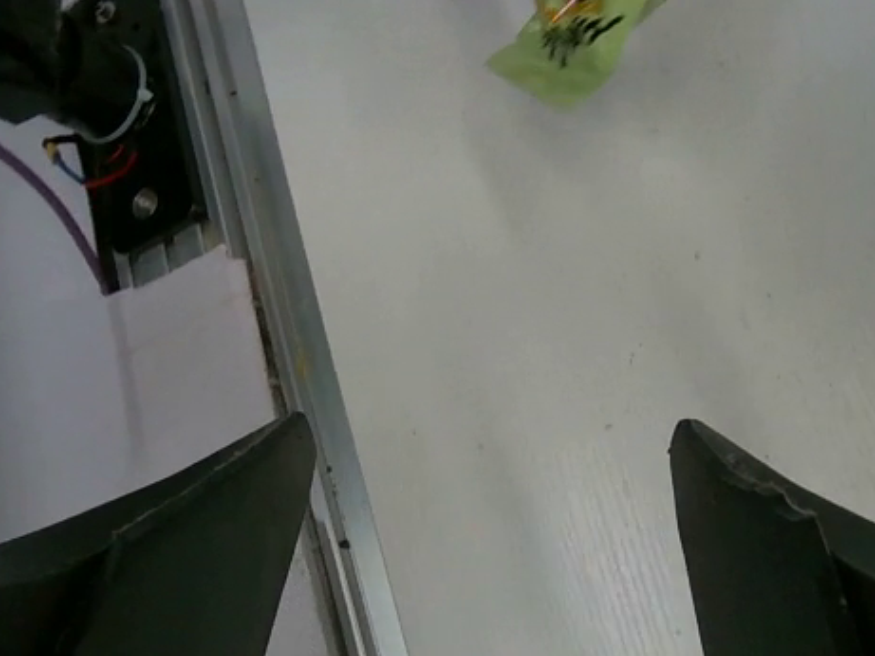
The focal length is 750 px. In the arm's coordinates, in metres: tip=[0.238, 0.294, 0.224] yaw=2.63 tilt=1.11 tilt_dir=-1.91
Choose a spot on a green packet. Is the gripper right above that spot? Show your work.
Green packet: at (562, 55)
Where the gripper would land: (662, 471)
Offset right in the picture: about -0.009 m
Offset up in the picture: about 0.138 m
Picture right, in the arm's axes = (cos(yaw), sin(yaw)) = (cos(2.63), sin(2.63)) = (-0.872, 0.490)
Picture up, in the arm's axes = (-sin(yaw), cos(yaw)) = (-0.490, -0.872)
Move = offset right * picture right + offset up * picture up = -0.009 * (-0.872, 0.490) + 0.138 * (-0.490, -0.872) = (-0.060, -0.125) m
Target = tip + move = (0.238, 0.294) + (-0.060, -0.125) = (0.178, 0.169) m
Distance to move = sqrt((-0.060)^2 + (-0.125)^2) = 0.139 m
Lined up (within 0.02 m)? 0.139 >= 0.02, so no
